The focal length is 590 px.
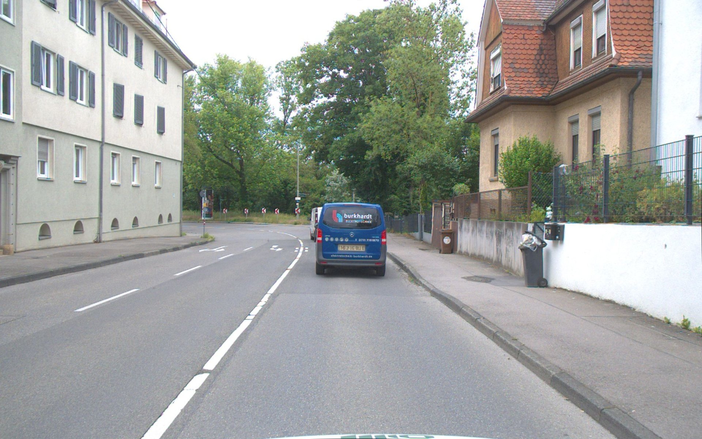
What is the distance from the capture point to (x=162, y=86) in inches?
1357

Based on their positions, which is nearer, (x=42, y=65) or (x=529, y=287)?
(x=529, y=287)

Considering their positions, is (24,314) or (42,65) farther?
(42,65)

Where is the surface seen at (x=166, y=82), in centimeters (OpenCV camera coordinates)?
(-1134, -758, 3511)

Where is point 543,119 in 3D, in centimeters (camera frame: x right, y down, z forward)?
(631, -311, 1995)

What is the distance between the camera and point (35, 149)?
2026 centimetres

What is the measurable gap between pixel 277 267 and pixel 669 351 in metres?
12.3

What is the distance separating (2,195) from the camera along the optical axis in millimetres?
18535

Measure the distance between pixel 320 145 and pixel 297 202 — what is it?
28.2 m

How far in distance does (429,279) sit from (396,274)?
78.6 inches

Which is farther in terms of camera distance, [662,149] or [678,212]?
[662,149]

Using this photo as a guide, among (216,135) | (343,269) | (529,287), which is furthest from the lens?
(216,135)

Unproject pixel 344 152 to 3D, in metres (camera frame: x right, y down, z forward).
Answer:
(-0.91, -4.53, 44.25)

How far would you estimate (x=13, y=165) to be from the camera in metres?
18.7

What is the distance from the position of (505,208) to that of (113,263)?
470 inches

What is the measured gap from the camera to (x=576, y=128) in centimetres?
1866

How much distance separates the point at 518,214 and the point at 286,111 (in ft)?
214

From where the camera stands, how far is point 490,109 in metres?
21.4

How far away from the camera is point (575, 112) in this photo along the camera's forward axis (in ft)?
60.1

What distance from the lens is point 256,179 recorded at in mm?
72276

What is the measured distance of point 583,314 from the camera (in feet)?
28.6

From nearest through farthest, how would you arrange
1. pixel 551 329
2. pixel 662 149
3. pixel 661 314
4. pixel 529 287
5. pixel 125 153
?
pixel 551 329 < pixel 661 314 < pixel 662 149 < pixel 529 287 < pixel 125 153

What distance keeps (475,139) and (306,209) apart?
157 feet
